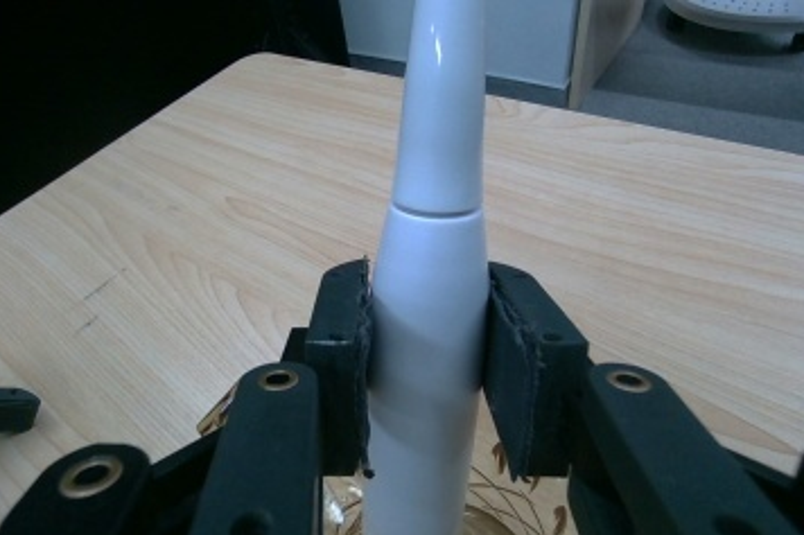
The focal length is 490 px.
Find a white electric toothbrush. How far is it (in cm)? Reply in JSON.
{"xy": [430, 276], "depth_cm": 8.5}
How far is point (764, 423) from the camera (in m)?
0.19
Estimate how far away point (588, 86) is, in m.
1.33
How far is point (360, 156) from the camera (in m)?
0.34
